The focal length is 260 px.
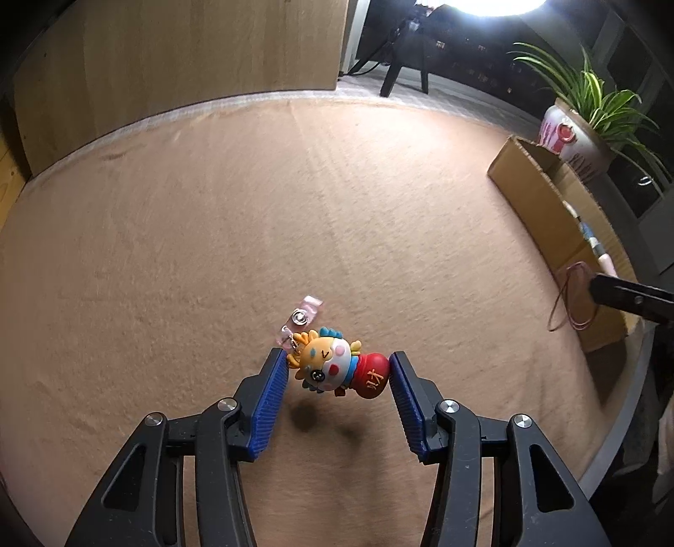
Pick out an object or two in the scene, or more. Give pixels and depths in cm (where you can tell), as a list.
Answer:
- metal snap [301,316]: 14.7 cm
- green spider plant [568,139]

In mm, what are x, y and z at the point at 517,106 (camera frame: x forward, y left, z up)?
(528, -572, 581)

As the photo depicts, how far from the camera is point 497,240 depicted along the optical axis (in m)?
0.213

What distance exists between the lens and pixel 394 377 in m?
0.107

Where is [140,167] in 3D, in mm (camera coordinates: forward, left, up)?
(184, 201, 121)

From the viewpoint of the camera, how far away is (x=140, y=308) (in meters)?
0.131

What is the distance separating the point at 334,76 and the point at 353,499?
46.9cm

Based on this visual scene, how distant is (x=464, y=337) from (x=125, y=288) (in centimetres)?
23.6

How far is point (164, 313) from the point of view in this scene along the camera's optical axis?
0.134m

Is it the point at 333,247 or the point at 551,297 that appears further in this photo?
the point at 551,297

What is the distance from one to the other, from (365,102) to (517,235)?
0.875 ft

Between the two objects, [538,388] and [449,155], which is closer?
[538,388]

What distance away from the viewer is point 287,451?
0.114m

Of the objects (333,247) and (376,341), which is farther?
(333,247)

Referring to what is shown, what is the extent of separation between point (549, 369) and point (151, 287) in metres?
0.314

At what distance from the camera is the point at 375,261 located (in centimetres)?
17.5

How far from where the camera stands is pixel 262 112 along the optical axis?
247mm

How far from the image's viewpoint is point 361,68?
0.380 m
